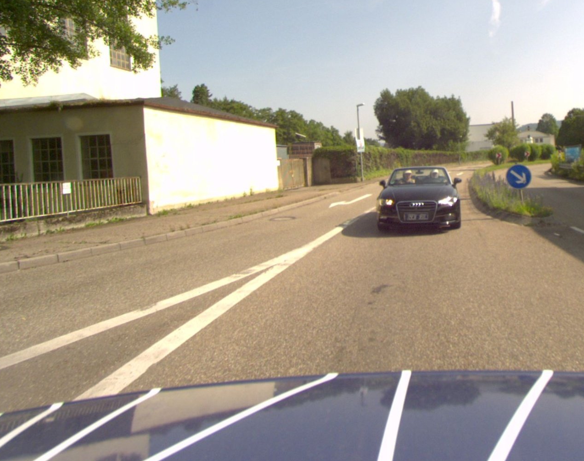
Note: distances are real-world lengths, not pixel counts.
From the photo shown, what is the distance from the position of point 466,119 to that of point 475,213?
197 ft

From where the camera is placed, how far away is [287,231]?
10.7 m

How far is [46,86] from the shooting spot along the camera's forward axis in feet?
61.3

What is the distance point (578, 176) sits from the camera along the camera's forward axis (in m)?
18.7

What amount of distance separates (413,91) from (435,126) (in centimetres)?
977

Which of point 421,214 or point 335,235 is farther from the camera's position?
point 335,235

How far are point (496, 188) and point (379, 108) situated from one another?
6024cm

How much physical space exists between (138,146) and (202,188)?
3214 mm

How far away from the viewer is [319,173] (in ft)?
96.6

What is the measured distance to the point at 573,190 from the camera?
14764 millimetres

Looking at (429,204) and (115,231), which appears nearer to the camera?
(429,204)

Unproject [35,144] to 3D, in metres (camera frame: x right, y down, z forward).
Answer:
(-7.50, -2.80, 15.28)

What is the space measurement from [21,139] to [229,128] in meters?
6.36

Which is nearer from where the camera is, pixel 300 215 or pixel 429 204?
pixel 429 204

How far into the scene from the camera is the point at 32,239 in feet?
36.0

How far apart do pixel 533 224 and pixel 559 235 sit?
3.28 ft

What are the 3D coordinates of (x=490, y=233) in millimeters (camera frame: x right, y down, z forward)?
(4125, 137, 8111)

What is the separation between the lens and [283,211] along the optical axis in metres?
14.2

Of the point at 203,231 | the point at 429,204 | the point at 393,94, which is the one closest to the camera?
the point at 429,204

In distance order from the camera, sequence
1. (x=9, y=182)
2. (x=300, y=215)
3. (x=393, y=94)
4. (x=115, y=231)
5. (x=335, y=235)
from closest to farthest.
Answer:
1. (x=335, y=235)
2. (x=115, y=231)
3. (x=300, y=215)
4. (x=9, y=182)
5. (x=393, y=94)

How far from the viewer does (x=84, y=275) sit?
7863 millimetres

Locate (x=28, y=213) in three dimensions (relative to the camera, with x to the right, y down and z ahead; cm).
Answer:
(-753, -72, 1537)

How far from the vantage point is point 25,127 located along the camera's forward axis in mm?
14975
